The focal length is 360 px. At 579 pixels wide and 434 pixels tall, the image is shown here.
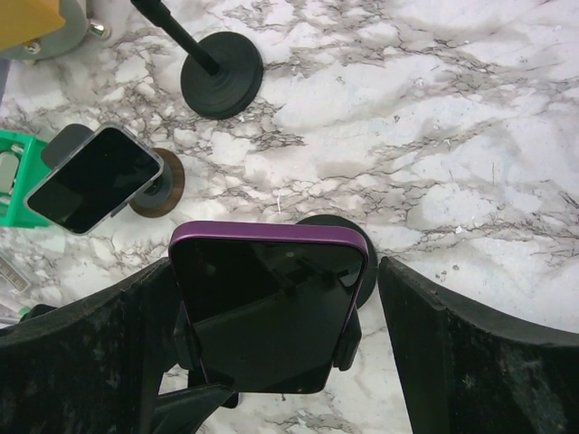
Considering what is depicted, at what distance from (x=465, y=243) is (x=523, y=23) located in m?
0.227

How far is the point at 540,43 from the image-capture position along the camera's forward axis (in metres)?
0.342

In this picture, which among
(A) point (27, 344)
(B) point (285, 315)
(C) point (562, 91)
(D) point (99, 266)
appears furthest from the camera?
(D) point (99, 266)

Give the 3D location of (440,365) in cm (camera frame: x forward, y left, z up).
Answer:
(8.6, -3.6, -3.6)

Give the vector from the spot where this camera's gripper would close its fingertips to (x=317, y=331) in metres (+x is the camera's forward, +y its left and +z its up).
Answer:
(0.017, -0.018, -0.033)

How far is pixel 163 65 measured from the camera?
48.8cm

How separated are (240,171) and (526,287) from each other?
326mm

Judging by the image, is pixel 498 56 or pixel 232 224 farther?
pixel 498 56

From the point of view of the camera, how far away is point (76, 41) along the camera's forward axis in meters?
0.507

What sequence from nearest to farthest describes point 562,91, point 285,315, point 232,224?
point 232,224
point 285,315
point 562,91

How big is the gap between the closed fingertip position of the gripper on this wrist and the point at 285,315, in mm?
24

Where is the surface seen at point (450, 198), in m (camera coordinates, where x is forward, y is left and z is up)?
(0.356, -0.159, 0.021)

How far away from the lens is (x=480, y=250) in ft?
1.123

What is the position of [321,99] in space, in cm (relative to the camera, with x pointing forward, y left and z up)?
(40.9, -3.4, 13.8)

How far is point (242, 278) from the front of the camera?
135 mm

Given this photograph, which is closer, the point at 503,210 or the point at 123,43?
the point at 503,210

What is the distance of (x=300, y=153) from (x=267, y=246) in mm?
300

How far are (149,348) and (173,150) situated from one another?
0.394m

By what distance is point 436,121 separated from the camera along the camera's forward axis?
36.6 centimetres

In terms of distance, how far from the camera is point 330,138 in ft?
1.316

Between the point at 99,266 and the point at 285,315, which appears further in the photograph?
the point at 99,266

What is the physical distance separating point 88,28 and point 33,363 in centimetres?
58.7

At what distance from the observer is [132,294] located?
10.3 centimetres

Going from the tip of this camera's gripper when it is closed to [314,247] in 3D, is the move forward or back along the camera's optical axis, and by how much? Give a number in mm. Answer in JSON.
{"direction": "back", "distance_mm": 23}

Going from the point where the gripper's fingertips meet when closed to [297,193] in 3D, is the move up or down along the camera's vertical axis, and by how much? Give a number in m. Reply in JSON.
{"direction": "up", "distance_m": 0.050}

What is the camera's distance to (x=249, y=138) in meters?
0.434

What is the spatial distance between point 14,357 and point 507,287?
0.372m
